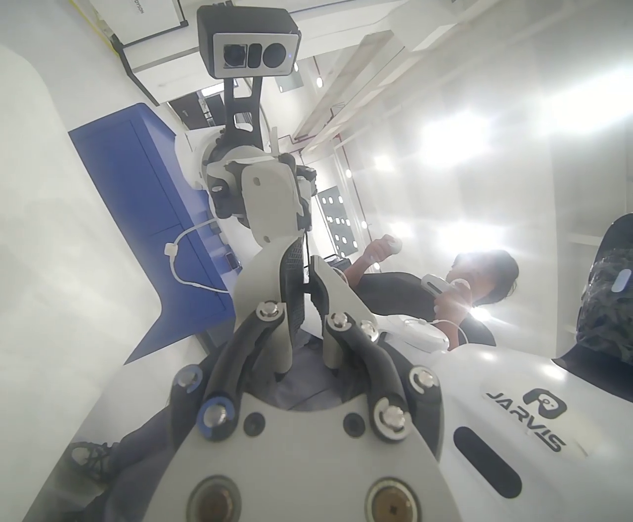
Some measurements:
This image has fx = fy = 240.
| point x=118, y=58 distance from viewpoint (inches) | 122.8 |
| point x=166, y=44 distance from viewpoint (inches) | 129.9 |
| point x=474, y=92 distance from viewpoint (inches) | 145.4 |
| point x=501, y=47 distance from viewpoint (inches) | 123.2 |
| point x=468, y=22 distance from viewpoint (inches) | 133.2 |
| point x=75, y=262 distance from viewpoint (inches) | 14.6 |
